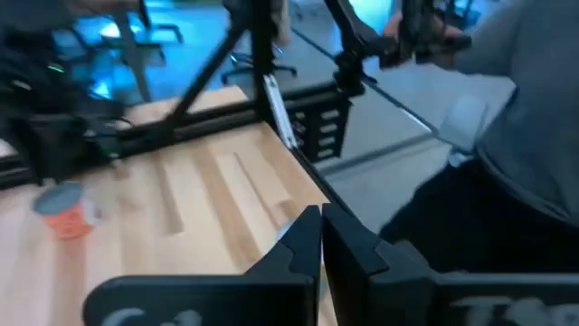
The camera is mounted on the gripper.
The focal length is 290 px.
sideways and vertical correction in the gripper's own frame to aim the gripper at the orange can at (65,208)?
Left 12.9 in, down 5.4 in
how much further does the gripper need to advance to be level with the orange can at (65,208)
10.3 in
